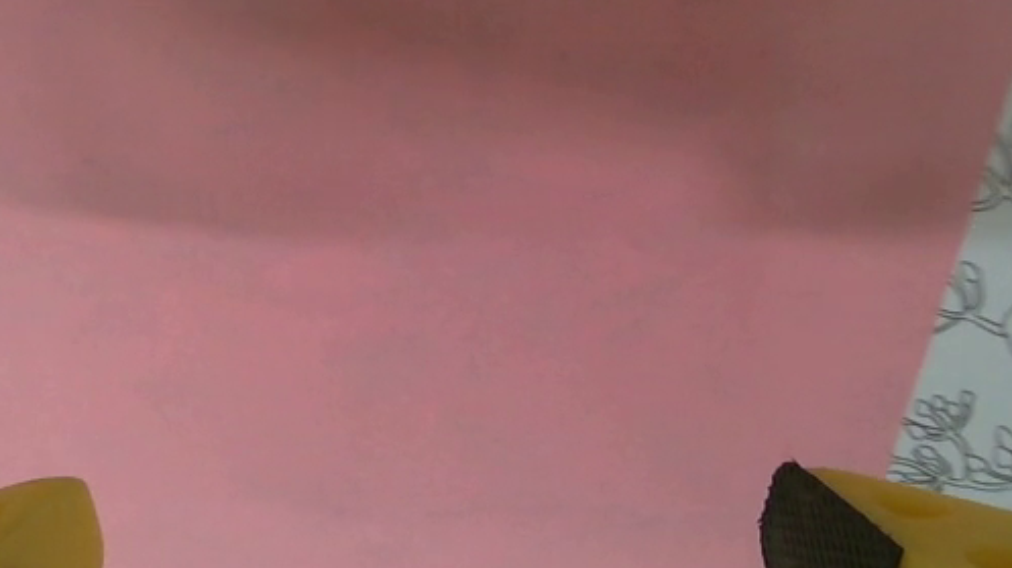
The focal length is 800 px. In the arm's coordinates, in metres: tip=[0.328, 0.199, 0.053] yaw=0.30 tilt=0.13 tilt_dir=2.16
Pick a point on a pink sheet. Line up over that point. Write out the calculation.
Pink sheet: at (406, 149)
Spot straight below the gripper: (442, 346)
Offset right in the picture ≈ -0.005 m
Offset up in the picture ≈ 0.034 m
Picture right, in the arm's axes = (cos(yaw), sin(yaw)) = (cos(0.30), sin(0.30)) = (0.955, 0.296)
Picture up, in the arm's axes = (-sin(yaw), cos(yaw)) = (-0.296, 0.955)
Move = offset right × picture right + offset up × picture up = -0.005 × (0.955, 0.296) + 0.034 × (-0.296, 0.955) = (-0.015, 0.031) m
Target = tip + move = (0.328, 0.199) + (-0.015, 0.031) = (0.313, 0.230) m
Length of the move = √((-0.015)² + 0.031²) = 0.034 m
Lined up before the move (within 0.02 m)? 0.034 ≥ 0.02, so no
